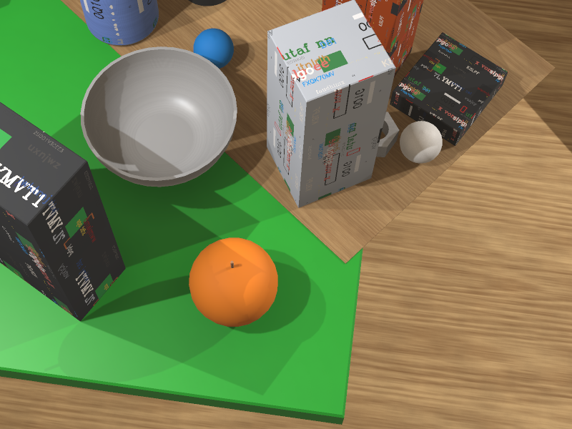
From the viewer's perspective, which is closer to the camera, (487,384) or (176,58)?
(176,58)

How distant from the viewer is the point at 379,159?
2.946ft

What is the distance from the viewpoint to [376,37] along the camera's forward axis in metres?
0.732

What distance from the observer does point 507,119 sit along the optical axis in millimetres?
1816

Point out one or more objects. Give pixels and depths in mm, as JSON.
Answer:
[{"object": "box", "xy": [448, 87], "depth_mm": 904}, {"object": "bowl", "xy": [159, 116], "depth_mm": 909}]

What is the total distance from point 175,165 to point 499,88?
12.90 inches

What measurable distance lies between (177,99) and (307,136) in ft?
0.669

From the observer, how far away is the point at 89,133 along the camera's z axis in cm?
85.7

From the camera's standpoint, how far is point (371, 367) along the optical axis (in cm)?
160.1

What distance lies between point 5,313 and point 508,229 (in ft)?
3.633

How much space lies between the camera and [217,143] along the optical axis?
88.1 centimetres

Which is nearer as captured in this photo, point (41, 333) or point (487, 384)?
point (41, 333)

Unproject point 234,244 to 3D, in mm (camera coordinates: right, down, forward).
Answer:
(-43, 25, 788)

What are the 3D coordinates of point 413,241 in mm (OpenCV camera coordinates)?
(231, 49, 1703)

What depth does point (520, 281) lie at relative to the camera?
65.92 inches

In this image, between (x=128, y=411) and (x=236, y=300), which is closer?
(x=236, y=300)

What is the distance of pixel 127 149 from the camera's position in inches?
35.08

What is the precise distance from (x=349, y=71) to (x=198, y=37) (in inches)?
9.64
